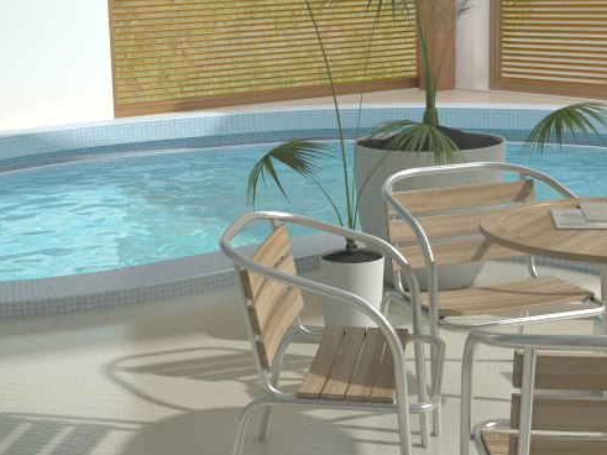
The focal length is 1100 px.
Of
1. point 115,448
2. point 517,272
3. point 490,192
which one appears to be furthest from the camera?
point 517,272

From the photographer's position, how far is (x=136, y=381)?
387 centimetres

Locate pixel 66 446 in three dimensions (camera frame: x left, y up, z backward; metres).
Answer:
(0.73, -0.67, -3.32)

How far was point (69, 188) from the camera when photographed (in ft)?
29.5

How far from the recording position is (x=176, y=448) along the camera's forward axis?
10.9 ft

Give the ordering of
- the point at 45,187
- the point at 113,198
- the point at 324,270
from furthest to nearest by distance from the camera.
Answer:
the point at 45,187
the point at 113,198
the point at 324,270

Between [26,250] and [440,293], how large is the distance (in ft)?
13.0

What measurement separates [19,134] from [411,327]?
6.40m

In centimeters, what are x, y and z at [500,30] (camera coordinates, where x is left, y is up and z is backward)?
(-225, 228, -1297)

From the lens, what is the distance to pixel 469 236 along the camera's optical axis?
479 centimetres

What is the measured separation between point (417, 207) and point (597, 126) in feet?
23.2

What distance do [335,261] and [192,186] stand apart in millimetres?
4916

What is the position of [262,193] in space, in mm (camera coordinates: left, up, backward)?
(321, 267, -8599)

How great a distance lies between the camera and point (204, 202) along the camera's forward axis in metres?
8.32

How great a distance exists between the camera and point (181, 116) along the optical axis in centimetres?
1085

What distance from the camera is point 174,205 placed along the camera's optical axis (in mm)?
8200

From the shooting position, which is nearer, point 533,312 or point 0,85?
point 533,312

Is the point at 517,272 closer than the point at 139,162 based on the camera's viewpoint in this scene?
Yes

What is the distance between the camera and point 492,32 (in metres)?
13.0

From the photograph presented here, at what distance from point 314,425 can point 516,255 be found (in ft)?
3.02

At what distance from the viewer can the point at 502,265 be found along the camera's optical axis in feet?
17.6

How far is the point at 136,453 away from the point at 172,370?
717 millimetres
